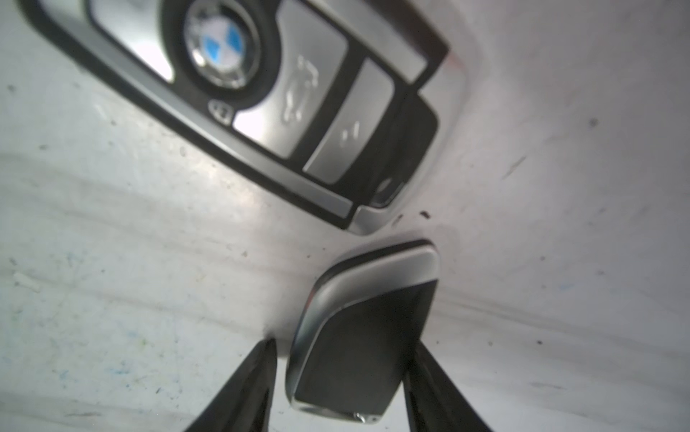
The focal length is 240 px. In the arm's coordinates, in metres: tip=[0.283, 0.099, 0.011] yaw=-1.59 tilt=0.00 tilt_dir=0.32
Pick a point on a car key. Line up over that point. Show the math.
Car key: pixel (358, 337)
Where the gripper would land: (338, 354)
Offset right in the picture ~ 0.007 m
Offset up in the picture ~ 0.021 m
Picture right, in the arm's axes = (cos(yaw), sin(yaw)) = (cos(-1.59), sin(-1.59)) = (-0.019, -1.000)
Picture up, in the arm's axes = (-sin(yaw), cos(yaw)) = (1.000, -0.019)
Move = offset right * picture right + offset up * picture up = 0.007 * (-0.019, -1.000) + 0.021 * (1.000, -0.019) = (0.021, -0.007) m
Goal = tip + move = (0.283, 0.099) + (0.021, -0.007) = (0.304, 0.092) m
Distance to move = sqrt(0.021**2 + (-0.007)**2) = 0.022 m
Lined up before moving (within 0.02 m)? 0.022 >= 0.02, so no
